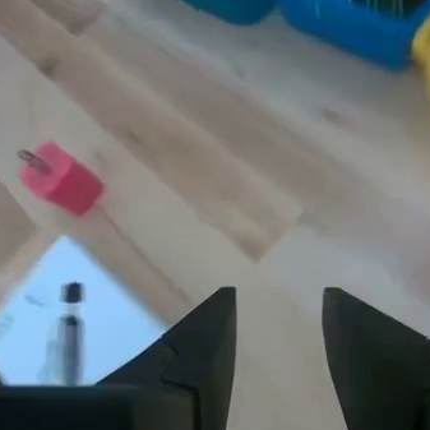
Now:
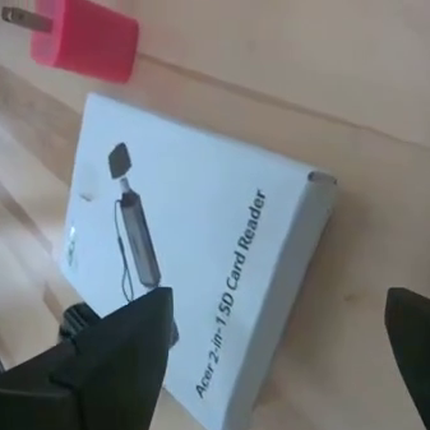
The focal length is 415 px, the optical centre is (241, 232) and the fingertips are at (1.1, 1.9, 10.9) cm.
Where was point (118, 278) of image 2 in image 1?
[36, 367]
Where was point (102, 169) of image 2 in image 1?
[56, 290]
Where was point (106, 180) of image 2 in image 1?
[55, 298]
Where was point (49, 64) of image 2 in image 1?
[40, 194]
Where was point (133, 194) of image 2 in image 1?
[79, 319]
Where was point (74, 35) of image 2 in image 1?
[67, 184]
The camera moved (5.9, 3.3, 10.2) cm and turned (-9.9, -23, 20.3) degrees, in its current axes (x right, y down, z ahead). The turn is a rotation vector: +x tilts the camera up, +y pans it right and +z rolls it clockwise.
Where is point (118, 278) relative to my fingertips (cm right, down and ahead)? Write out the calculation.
In image 1: (36, 367)
Lens distortion: small
Without the rotation = (36, 367) rotated by (9.9, 23, -20.3) degrees = (258, 311)
Parallax in x = 258 - 118 = 140 px
Pixels from centre = 258 - 241 = 17 px
Depth = (focal length * move right - pixels from centre * move ahead) / parallax = (415 * 5.9 - 17 * 10.2) / 140 = (2448.5 - 173.4) / 140 = 2275.1 / 140 = 16.3 cm
Right of the camera = (x - centre x) * depth / focal length = (118 - 241) * 16.3 / 415 = -4.8 cm
Down from the camera = (y - centre y) * depth / focal length = (278 - 232) * 16.3 / 415 = 1.8 cm
From the fingertips = (right, down, depth) - fingertips = (-4.8, 1.8, 16.3) - (1.1, 1.9, 10.9) = (-5.9, -0.1, 5.4) cm
Would the fingertips close on that exact spot? no
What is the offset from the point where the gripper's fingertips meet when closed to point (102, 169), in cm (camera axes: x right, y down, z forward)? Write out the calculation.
In image 1: (56, 290)
Lens distortion: small
Without the rotation = (56, 290) rotated by (9.9, 23, -20.3) degrees = (248, 244)
Parallax in x = 248 - 102 = 146 px
Pixels from centre = 248 - 241 = 7 px
Depth = (focal length * move right - pixels from centre * move ahead) / parallax = (415 * 5.9 - 7 * 10.2) / 146 = (2448.5 - 71.4) / 146 = 2377.1 / 146 = 16.3 cm
Right of the camera = (x - centre x) * depth / focal length = (102 - 241) * 16.3 / 415 = -5.5 cm
Down from the camera = (y - centre y) * depth / focal length = (169 - 232) * 16.3 / 415 = -2.5 cm
From the fingertips = (right, down, depth) - fingertips = (-5.5, -2.5, 16.3) - (1.1, 1.9, 10.9) = (-6.6, -4.4, 5.4) cm
Would the fingertips close on that exact spot? no
